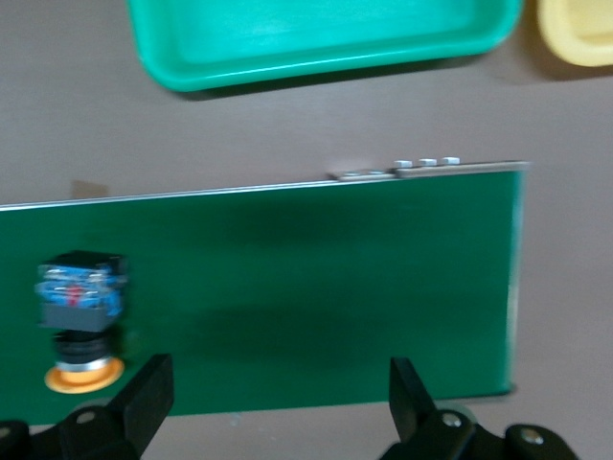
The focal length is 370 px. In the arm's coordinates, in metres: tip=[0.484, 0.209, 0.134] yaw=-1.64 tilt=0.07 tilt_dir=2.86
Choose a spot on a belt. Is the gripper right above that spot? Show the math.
Belt: at (316, 278)
Where the gripper would land: (292, 306)
Gap right in the picture ~ 0.016 m
Gap up in the picture ~ 0.019 m
Picture right, in the arm's axes = (cos(yaw), sin(yaw)) = (cos(-1.64), sin(-1.64)) = (-0.069, -0.998)
Picture up, in the arm's axes = (-sin(yaw), cos(yaw)) = (0.998, -0.069)
Move = gap right * picture right + gap up * picture up = 0.016 * (-0.069, -0.998) + 0.019 * (0.998, -0.069) = (0.018, -0.017) m
New position = tip + move = (0.484, 0.209) + (0.018, -0.017) = (0.502, 0.192) m
Distance to move = sqrt(0.018**2 + (-0.017)**2) = 0.025 m
Lined up (within 0.02 m)? 0.025 >= 0.02, so no
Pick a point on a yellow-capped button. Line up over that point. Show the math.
Yellow-capped button: at (81, 321)
Where the gripper would land: (292, 306)
Gap right in the picture ~ -0.121 m
Gap up in the picture ~ 0.001 m
Picture right, in the arm's axes = (cos(yaw), sin(yaw)) = (cos(-1.64), sin(-1.64)) = (-0.069, -0.998)
Picture up, in the arm's axes = (-sin(yaw), cos(yaw)) = (0.998, -0.069)
Move = gap right * picture right + gap up * picture up = -0.121 * (-0.069, -0.998) + 0.001 * (0.998, -0.069) = (0.009, 0.121) m
New position = tip + move = (0.484, 0.209) + (0.009, 0.121) = (0.493, 0.330) m
Distance to move = sqrt(0.009**2 + 0.121**2) = 0.121 m
Lined up already (within 0.02 m)? 0.121 >= 0.02, so no
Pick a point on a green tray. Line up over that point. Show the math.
Green tray: at (326, 48)
Where the gripper would land: (292, 306)
Gap right in the picture ~ 0.025 m
Gap up in the picture ~ 0.169 m
Picture right, in the arm's axes = (cos(yaw), sin(yaw)) = (cos(-1.64), sin(-1.64)) = (-0.069, -0.998)
Picture up, in the arm's axes = (-sin(yaw), cos(yaw)) = (0.998, -0.069)
Move = gap right * picture right + gap up * picture up = 0.025 * (-0.069, -0.998) + 0.169 * (0.998, -0.069) = (0.167, -0.037) m
New position = tip + move = (0.484, 0.209) + (0.167, -0.037) = (0.651, 0.172) m
Distance to move = sqrt(0.167**2 + (-0.037)**2) = 0.171 m
Lined up already (within 0.02 m)? 0.171 >= 0.02, so no
